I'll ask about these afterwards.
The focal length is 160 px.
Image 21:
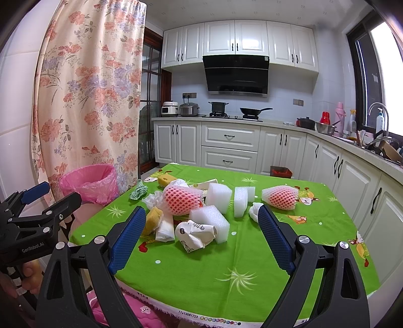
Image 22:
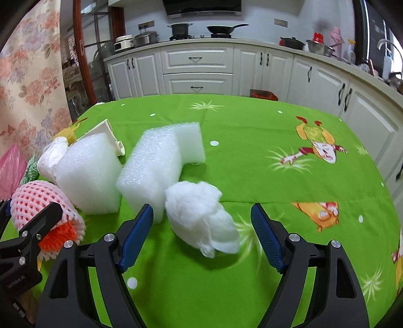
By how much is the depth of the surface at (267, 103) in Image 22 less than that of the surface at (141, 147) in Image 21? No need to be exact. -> 1988 millimeters
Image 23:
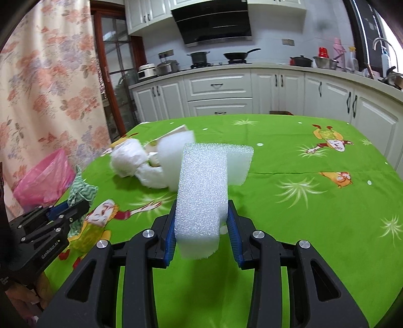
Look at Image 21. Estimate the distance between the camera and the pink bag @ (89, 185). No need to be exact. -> 373 millimeters
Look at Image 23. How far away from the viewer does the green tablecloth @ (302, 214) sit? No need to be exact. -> 151 millimeters
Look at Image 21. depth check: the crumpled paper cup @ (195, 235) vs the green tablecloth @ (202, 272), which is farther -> the crumpled paper cup
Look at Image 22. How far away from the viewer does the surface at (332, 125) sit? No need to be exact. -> 267 millimeters
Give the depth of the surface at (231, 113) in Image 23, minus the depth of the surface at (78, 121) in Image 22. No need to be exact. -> 1290 millimeters
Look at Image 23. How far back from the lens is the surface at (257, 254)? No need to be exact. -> 64 millimeters
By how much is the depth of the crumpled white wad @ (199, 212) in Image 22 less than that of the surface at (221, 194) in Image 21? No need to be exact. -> 288 millimeters
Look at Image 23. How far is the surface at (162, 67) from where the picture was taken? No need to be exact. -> 1670 millimeters
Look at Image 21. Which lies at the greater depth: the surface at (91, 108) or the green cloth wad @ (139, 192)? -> the surface at (91, 108)
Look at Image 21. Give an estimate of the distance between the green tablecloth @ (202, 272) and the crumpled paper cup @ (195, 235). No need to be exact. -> 79 millimeters
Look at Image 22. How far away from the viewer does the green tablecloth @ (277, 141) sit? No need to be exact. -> 218 millimeters
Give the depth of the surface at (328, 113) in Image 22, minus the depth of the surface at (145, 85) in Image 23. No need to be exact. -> -1349 millimeters
